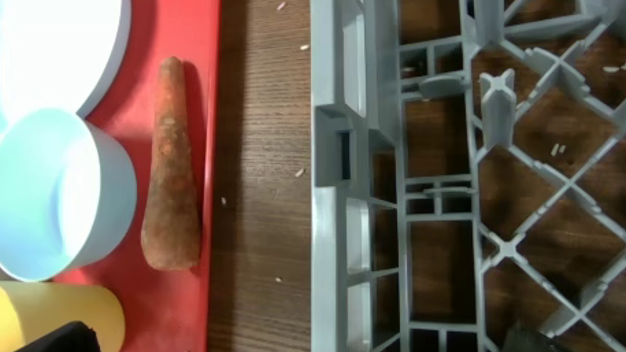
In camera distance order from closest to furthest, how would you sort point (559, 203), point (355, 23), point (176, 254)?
point (355, 23)
point (559, 203)
point (176, 254)

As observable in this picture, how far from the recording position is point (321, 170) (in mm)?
159

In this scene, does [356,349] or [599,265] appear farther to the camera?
[599,265]

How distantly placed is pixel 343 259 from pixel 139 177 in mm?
213

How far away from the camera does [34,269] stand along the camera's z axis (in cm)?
29.8

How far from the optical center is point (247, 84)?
293 millimetres

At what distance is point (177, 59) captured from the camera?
30.3 centimetres

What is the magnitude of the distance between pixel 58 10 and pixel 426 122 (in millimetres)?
329

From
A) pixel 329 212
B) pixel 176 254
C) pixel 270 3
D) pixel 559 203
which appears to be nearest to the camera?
pixel 329 212

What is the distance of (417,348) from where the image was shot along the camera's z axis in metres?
0.22

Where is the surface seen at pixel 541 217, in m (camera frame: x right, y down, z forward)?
(0.110, 0.020, 0.217)

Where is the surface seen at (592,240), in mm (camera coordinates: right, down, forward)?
(129, 30, 208)

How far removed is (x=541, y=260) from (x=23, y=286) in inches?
11.00

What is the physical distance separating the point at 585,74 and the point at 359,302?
6.20 inches

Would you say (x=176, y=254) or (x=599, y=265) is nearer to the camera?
(x=599, y=265)

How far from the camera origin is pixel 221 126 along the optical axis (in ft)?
0.97

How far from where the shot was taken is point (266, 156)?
0.28m

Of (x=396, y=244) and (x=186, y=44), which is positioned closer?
(x=396, y=244)

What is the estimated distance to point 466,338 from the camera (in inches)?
8.49

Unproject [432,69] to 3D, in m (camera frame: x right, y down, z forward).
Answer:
(0.062, -0.055, 0.234)

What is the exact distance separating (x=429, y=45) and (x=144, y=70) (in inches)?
8.25

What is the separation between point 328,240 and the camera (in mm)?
151

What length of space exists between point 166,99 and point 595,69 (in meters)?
0.24
